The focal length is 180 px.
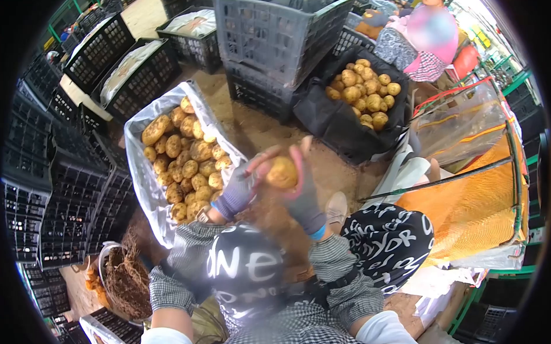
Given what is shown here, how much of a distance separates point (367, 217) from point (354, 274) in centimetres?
17.3

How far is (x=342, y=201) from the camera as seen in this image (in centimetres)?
74.4

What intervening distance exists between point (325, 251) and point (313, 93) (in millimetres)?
505

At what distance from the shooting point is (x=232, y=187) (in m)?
0.33

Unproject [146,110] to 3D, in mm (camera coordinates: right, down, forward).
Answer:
(-493, -237, 530)

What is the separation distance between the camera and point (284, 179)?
1.082ft

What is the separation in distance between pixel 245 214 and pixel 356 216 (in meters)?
0.46

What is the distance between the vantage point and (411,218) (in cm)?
30.2

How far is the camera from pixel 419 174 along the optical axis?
1.767ft

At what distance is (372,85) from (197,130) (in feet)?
2.59

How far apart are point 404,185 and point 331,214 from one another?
32.9 cm

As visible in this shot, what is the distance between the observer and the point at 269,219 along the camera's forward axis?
2.408 ft

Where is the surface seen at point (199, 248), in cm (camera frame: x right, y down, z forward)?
(-13.7, 13.6, 28.2)

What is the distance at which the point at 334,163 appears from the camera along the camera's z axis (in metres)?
0.84

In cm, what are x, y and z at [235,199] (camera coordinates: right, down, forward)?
(-7.4, 5.0, 32.4)

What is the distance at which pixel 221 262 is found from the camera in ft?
0.71

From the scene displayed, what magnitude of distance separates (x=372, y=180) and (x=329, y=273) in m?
0.66

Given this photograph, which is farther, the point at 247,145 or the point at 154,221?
the point at 247,145

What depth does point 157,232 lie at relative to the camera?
0.43m
